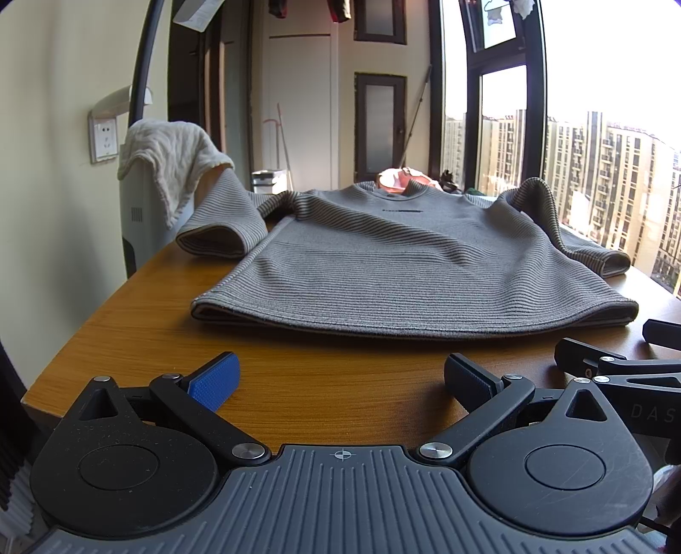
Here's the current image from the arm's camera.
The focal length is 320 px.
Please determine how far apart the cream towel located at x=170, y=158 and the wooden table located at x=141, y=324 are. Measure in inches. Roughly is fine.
13 in
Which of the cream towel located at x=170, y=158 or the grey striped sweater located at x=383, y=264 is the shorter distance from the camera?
The grey striped sweater
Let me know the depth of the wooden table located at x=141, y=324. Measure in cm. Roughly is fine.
19 cm
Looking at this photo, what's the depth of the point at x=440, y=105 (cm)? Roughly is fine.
229 cm
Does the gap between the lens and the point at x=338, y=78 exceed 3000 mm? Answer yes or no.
No
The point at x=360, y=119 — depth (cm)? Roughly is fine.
240 cm
